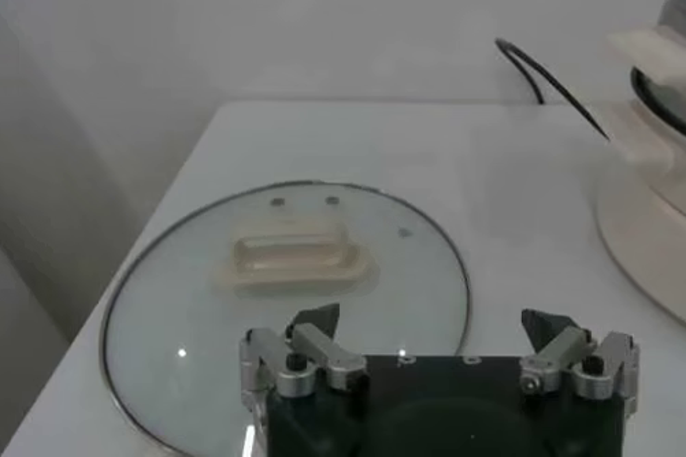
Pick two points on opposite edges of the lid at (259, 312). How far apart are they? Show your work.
True size ≈ 28.2 cm
Edges: (108, 384), (439, 228)
Apparent size = sqrt((439 - 108)^2 + (384 - 228)^2) = 366 px
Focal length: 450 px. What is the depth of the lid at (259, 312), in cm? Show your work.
Distance = focal length * true size / apparent size = 450 * 28.2 / 366 = 34.7 cm
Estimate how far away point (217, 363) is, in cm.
31.1
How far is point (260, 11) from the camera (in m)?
0.559
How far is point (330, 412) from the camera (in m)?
0.137
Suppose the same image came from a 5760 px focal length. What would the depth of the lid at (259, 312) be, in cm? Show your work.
Distance = focal length * true size / apparent size = 5760 * 28.2 / 366 = 443.8 cm
